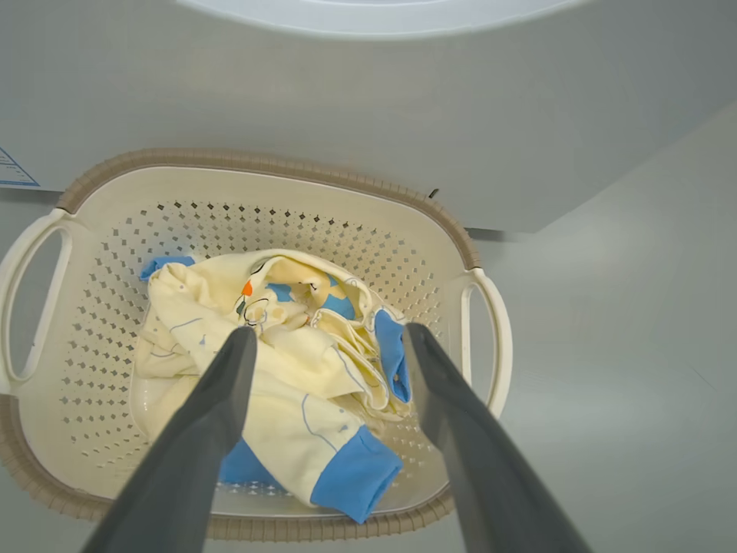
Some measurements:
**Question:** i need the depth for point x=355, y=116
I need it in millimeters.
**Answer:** ~262 mm

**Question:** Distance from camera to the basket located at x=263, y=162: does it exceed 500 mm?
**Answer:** No

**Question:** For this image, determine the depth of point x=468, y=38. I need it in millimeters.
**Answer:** ~213 mm

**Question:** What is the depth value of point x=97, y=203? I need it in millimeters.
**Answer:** ~225 mm

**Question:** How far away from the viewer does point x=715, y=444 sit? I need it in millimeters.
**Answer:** ~472 mm

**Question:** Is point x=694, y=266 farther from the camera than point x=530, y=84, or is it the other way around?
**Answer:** Point x=694, y=266

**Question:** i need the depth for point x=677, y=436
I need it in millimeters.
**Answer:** ~460 mm

